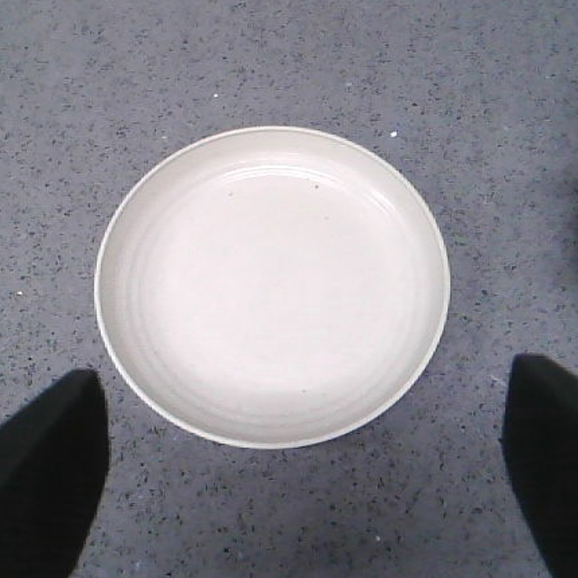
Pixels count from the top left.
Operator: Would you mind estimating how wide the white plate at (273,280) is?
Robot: 19.1 cm
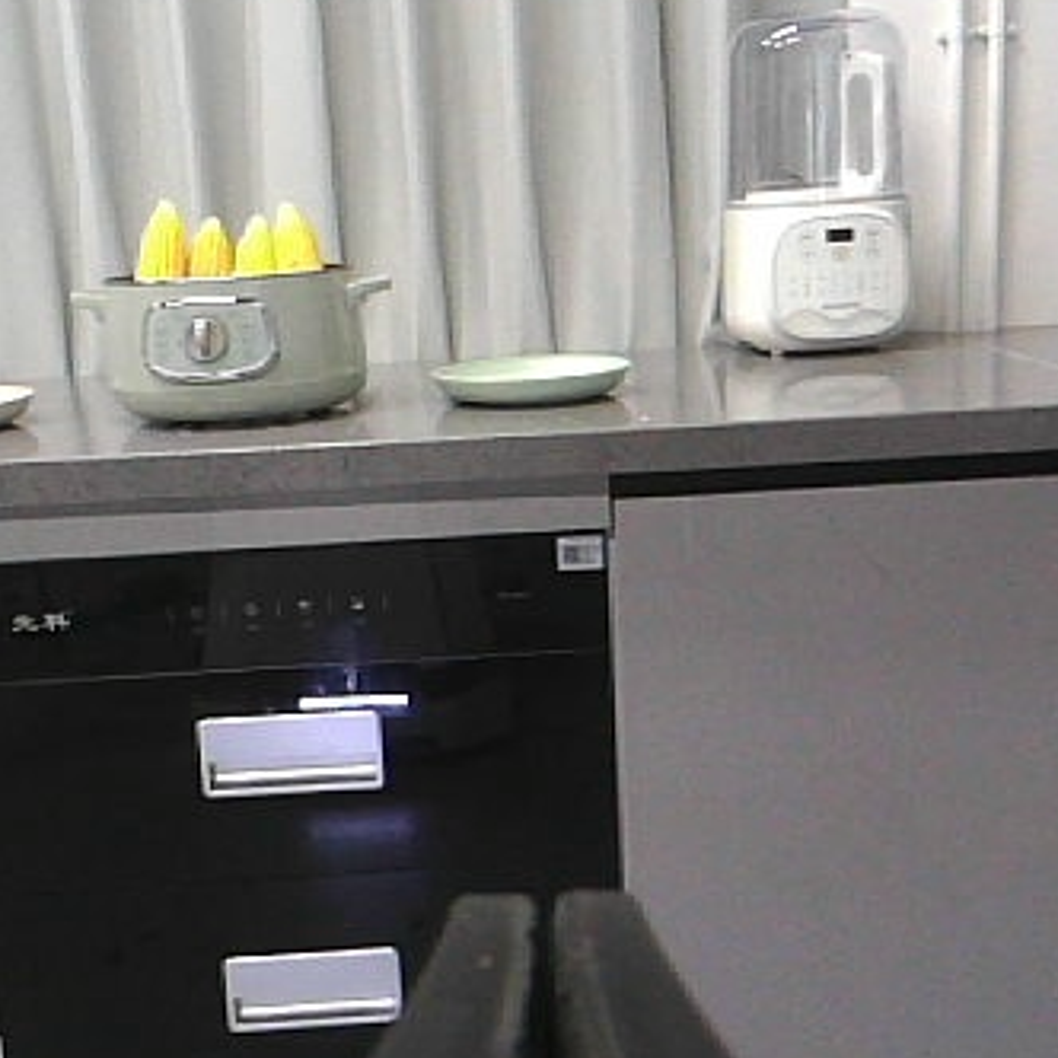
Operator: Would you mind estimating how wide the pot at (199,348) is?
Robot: 12.3 cm
